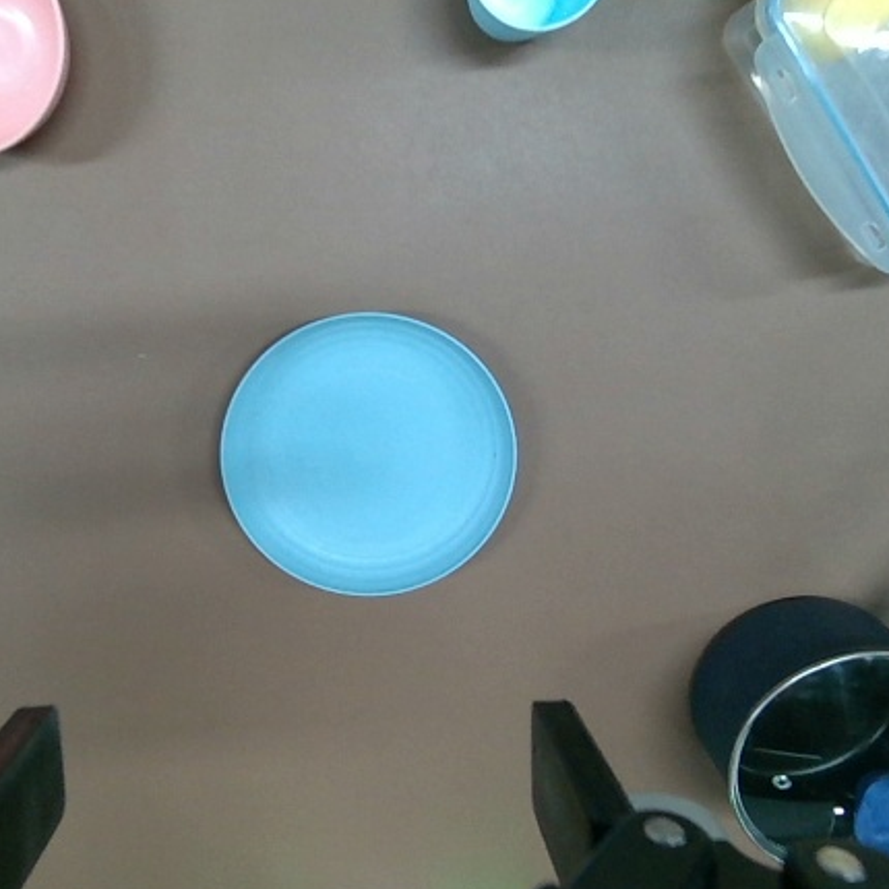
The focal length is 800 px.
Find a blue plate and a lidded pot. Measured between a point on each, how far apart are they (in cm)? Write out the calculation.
Blue plate: at (369, 455), depth ≈ 56.1 cm
Lidded pot: at (842, 730), depth ≈ 55.5 cm
Difference across the image ≈ 38.4 cm
Depth difference = 56.1 − 55.5 = 0.6 cm
Total distance = √(difference across the image² + depth difference²) = √(38.4² + 0.6²) = 38.4 cm
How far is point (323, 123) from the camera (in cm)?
51.2
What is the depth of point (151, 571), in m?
0.59
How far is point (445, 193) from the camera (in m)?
0.52
